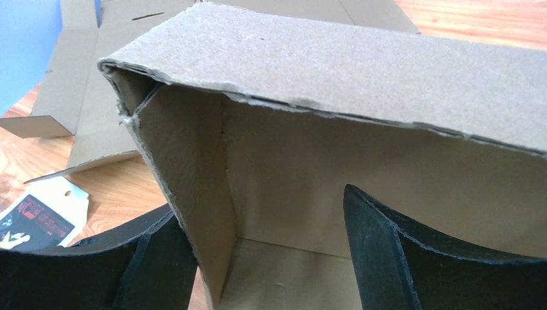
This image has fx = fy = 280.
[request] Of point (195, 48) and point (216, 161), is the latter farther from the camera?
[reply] Yes
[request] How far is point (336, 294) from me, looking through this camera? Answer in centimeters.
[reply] 23 centimetres
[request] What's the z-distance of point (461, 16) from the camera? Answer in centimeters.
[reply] 41 centimetres
